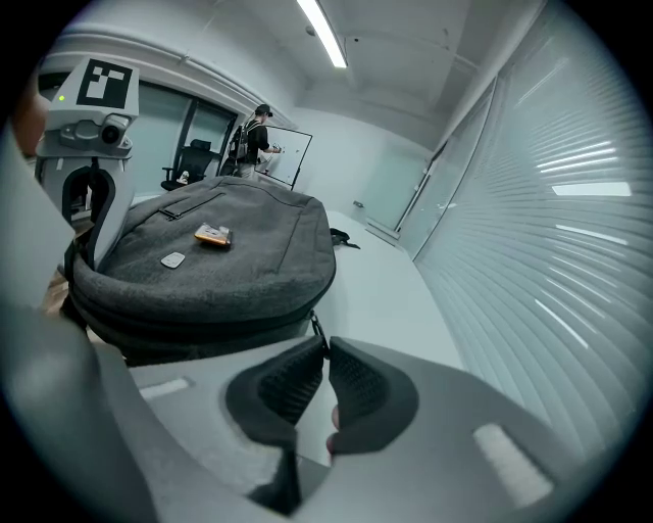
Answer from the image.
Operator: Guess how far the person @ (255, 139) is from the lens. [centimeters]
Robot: 224
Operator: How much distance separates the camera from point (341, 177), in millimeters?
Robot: 2781
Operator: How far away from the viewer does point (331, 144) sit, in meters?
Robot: 2.65
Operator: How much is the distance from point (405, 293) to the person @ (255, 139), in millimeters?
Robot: 3345
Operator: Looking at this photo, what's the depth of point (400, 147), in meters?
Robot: 2.27
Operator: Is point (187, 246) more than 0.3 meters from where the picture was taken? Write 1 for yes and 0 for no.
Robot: 0
